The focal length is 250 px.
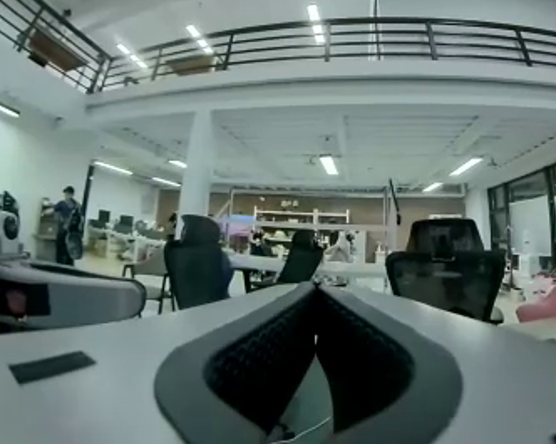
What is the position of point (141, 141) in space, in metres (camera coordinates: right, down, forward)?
(-2.810, -1.491, 4.747)

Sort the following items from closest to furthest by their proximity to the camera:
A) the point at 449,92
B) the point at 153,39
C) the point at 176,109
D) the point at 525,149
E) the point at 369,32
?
the point at 449,92 → the point at 369,32 → the point at 176,109 → the point at 525,149 → the point at 153,39

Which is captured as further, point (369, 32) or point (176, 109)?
point (176, 109)

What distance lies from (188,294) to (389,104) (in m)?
2.350

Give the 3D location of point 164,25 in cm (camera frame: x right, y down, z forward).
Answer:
(-292.5, -443.7, 472.6)

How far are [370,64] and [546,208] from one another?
14.752 ft

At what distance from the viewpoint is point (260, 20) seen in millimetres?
4385

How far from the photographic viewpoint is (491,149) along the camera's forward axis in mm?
3585

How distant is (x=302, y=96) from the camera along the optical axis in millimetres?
2401

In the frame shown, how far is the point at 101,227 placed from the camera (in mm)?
6942

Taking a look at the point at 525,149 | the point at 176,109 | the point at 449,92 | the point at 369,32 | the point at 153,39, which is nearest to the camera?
the point at 449,92

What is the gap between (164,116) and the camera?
10.202 feet

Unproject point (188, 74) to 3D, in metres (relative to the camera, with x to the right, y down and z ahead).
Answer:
(-1.359, -2.022, 3.168)

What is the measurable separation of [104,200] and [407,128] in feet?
25.761

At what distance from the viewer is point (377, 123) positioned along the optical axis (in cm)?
296.3

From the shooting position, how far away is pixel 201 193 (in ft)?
9.121

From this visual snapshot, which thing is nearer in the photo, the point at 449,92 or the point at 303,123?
the point at 449,92

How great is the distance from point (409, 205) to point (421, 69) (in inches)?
199.05

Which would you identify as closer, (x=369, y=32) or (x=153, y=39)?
(x=369, y=32)

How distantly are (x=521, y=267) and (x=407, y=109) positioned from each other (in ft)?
14.858

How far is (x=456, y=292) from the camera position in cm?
96.7

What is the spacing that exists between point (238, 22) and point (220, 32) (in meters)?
2.282

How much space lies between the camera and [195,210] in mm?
2727
